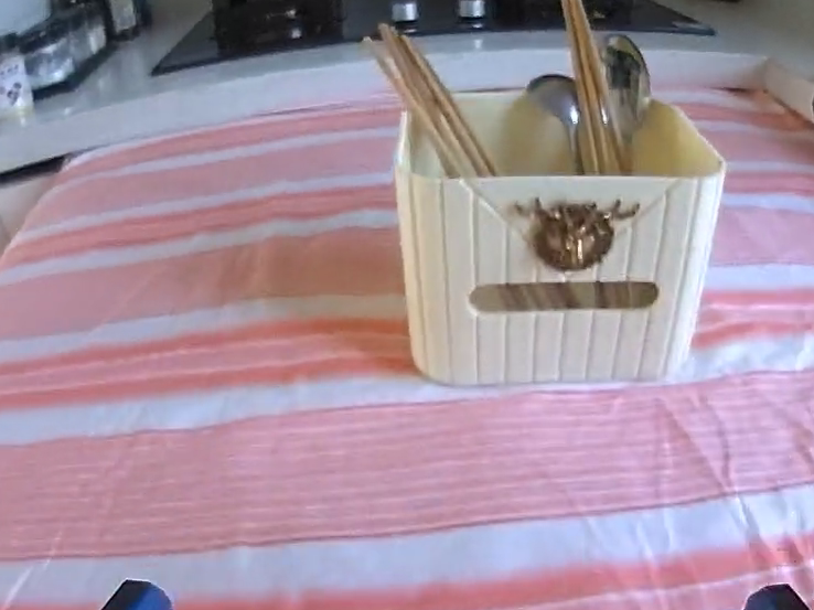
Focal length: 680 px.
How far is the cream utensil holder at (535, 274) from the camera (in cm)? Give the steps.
True size ≈ 15.3 cm
Opposite edges: (401, 241), (713, 234)
Size in pixels = √((713 − 401)² + (241 − 234)²) = 312 px
Distance from the camera = focal length × true size ÷ size in pixels = 680 × 15.3 ÷ 312 = 33.3 cm
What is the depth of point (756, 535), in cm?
29.1
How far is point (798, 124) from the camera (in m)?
0.689
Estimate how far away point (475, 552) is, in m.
0.293
